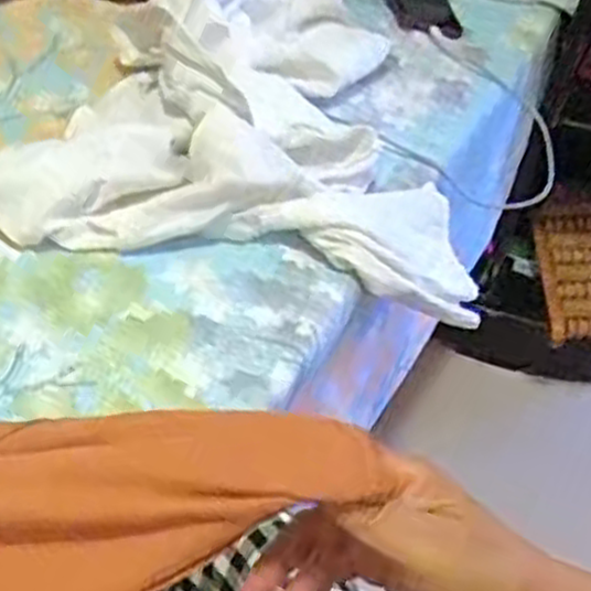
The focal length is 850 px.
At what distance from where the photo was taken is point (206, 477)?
0.34m

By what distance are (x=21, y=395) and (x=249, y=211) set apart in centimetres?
22.9

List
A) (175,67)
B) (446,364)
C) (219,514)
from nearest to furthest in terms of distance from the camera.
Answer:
1. (219,514)
2. (175,67)
3. (446,364)

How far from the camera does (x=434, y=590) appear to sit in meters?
0.34

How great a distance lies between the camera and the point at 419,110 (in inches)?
34.01

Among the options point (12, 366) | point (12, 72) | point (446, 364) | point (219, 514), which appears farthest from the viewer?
point (446, 364)

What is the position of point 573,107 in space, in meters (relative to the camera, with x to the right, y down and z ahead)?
(0.342, -0.231, 1.131)

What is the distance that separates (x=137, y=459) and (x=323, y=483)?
0.08m

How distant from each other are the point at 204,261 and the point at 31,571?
1.118 ft

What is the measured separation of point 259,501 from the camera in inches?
12.84

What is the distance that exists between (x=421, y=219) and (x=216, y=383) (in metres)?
0.26

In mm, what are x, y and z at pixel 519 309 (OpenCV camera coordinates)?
(328, 24, 1313)

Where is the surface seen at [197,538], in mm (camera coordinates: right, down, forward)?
(-38, 95, 326)

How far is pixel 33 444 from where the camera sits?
0.38m

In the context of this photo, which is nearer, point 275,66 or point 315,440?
point 315,440

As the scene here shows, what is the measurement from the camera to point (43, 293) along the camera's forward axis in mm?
604

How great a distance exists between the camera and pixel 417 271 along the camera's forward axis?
0.69 metres

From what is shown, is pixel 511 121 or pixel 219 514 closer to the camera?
pixel 219 514

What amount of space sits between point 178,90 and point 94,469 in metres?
0.46

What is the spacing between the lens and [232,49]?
0.75m

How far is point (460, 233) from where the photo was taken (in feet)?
3.43

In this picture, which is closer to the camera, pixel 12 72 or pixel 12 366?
pixel 12 366
